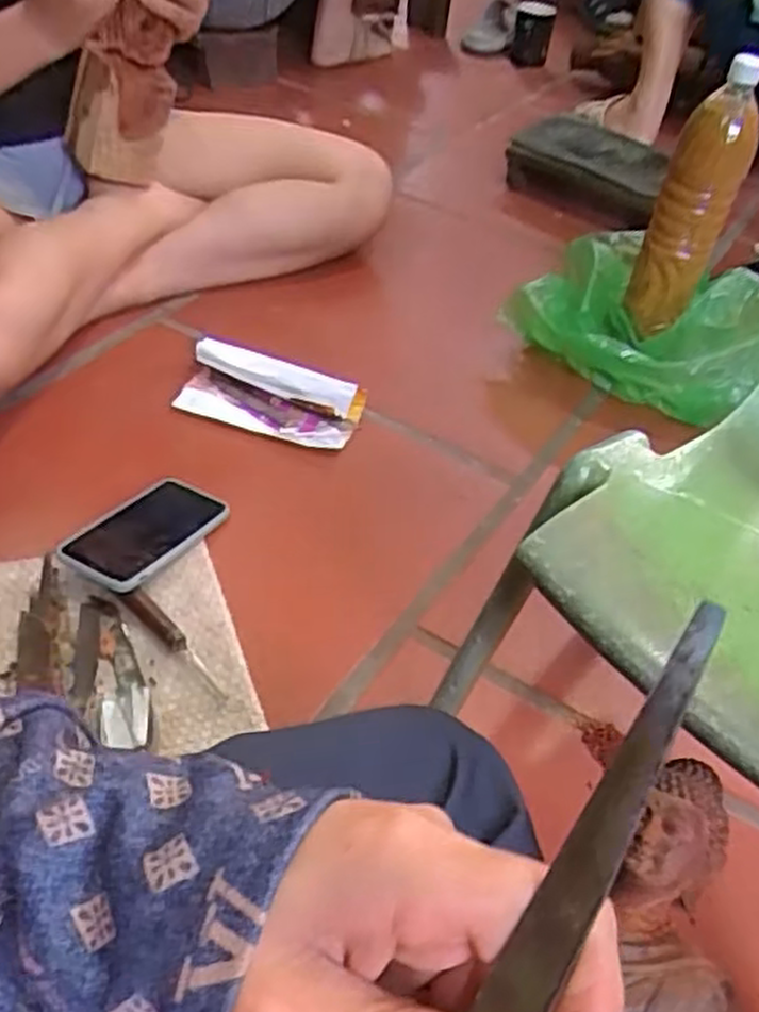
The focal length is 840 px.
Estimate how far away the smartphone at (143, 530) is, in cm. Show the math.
Edges: (83, 576), (209, 495)
Real span across the line of sight ≈ 13.9 cm
Span in pixels = √((209 - 83)² + (576 - 495)²) = 150 px
Distance from the camera = focal length × real span / span in pixels = 840 × 13.9 / 150 = 77.8 cm
